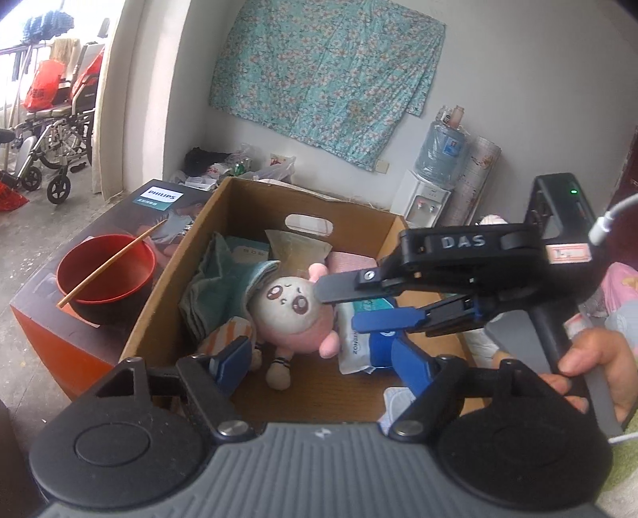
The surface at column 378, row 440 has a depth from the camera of 0.06 m.
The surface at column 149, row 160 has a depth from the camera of 1.30 m.
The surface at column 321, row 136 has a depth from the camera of 1.77 m.
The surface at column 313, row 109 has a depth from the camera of 1.67 m.
